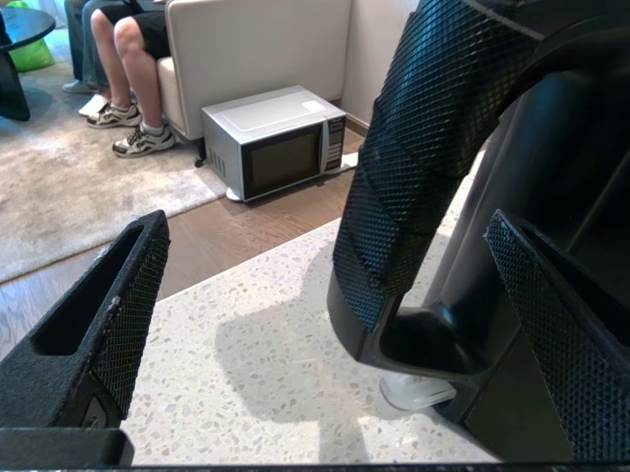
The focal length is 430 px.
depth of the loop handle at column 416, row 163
roughly 9.9 cm
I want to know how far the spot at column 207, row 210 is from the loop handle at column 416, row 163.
roughly 153.4 cm
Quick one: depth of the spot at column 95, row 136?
roughly 193.5 cm
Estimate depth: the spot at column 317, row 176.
roughly 173.1 cm
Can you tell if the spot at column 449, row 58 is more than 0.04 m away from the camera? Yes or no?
yes
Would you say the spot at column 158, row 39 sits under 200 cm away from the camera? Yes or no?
yes
